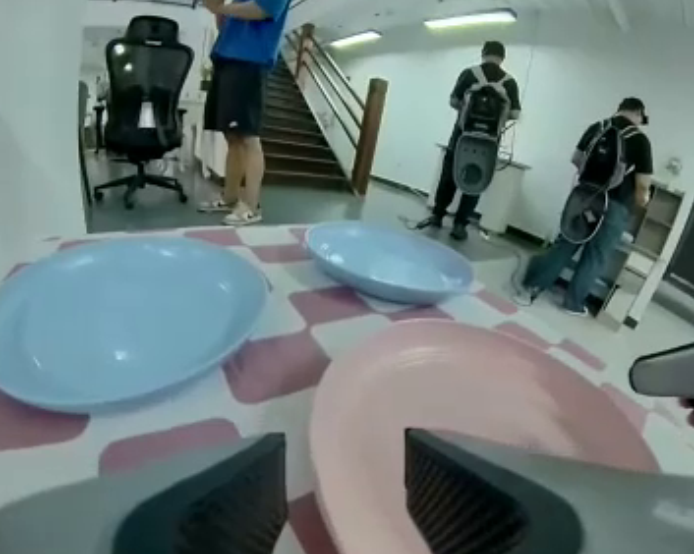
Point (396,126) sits 4.24 m from the camera.
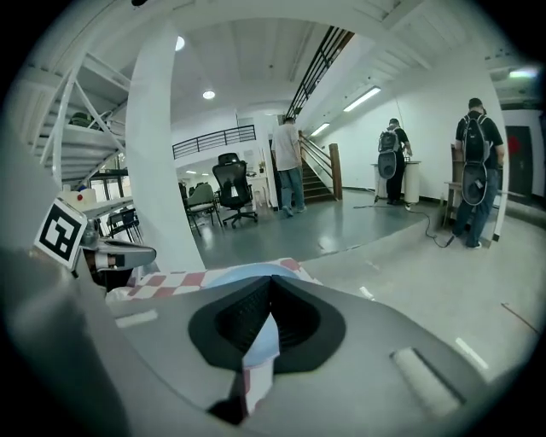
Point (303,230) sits 1.53 m from the camera.
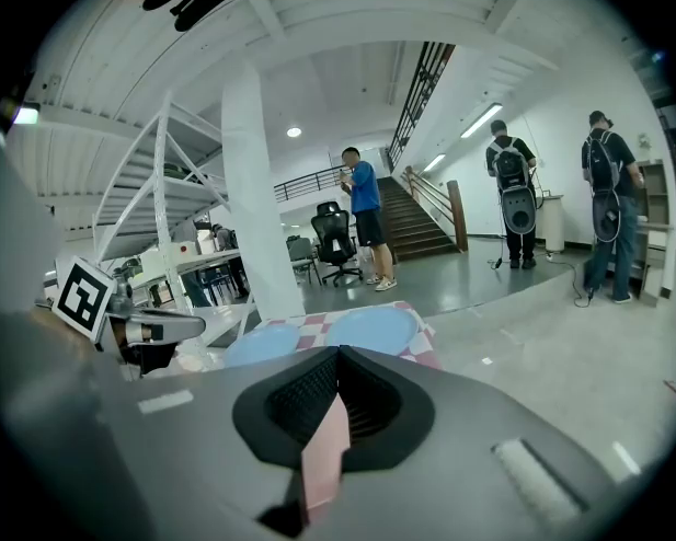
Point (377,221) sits 1.65 m from the camera.
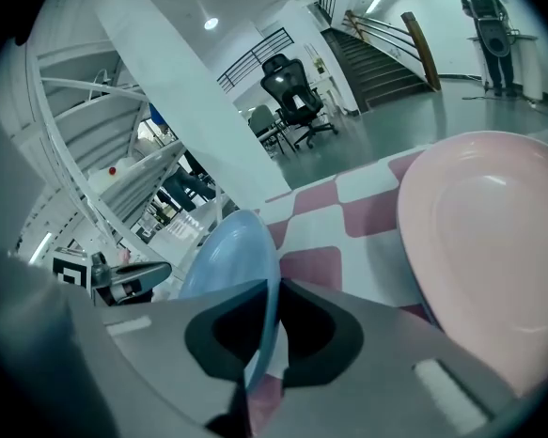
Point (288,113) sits 1.40 m from the camera.
